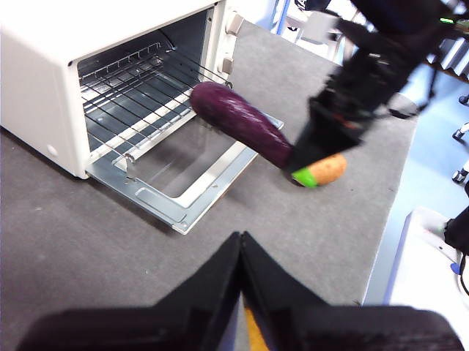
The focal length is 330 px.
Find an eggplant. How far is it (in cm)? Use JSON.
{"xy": [215, 102], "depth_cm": 37.2}
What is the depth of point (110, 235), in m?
0.43
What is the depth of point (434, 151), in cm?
209.4
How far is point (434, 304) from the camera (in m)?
0.46
